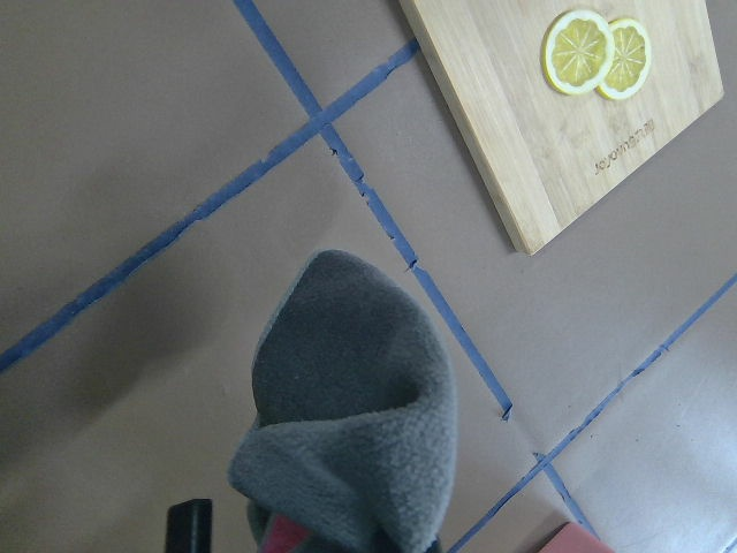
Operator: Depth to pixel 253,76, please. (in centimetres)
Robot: About 32.6 cm from the camera.
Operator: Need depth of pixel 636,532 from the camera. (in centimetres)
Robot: Estimated at 62.9 cm.
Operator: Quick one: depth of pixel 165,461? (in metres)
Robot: Somewhere near 0.372 m.
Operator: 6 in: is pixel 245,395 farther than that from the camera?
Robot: yes
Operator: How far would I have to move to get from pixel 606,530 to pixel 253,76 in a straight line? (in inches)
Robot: Just about 23.5 in.
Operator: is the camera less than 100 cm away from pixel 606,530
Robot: yes
